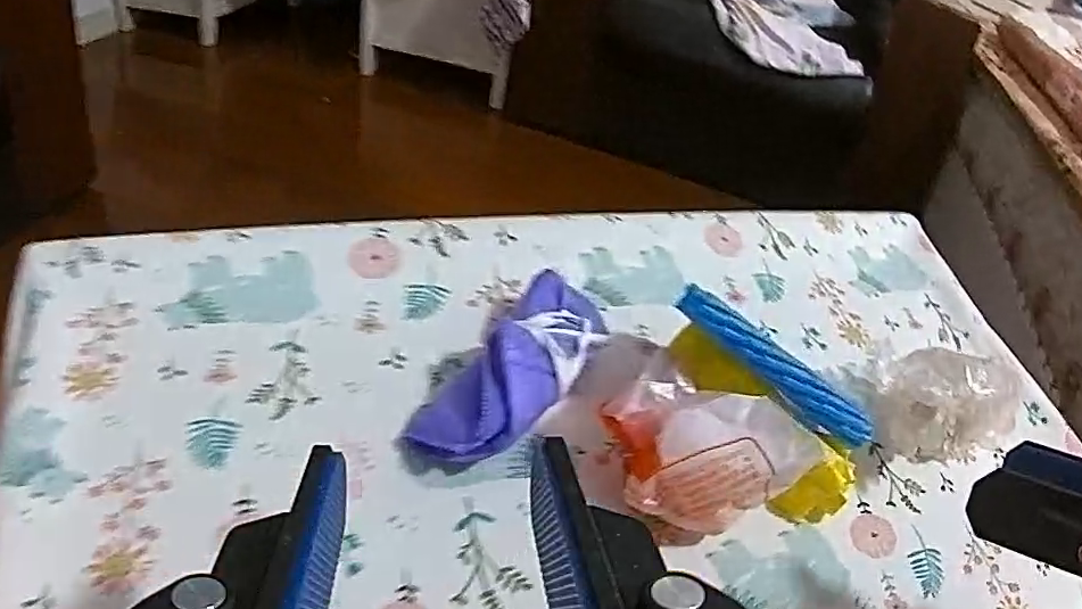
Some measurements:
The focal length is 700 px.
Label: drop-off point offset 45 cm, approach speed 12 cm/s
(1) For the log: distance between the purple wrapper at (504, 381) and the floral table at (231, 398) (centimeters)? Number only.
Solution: 10.2
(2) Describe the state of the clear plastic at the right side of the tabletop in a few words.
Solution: Crumpled up
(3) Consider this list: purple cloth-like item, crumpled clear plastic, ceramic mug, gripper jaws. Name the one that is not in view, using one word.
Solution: Mug
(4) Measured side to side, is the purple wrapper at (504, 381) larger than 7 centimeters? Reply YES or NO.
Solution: NO
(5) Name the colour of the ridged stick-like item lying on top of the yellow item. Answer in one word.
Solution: Blue
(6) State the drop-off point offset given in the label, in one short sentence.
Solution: The drop-off point offset is 45 cm.
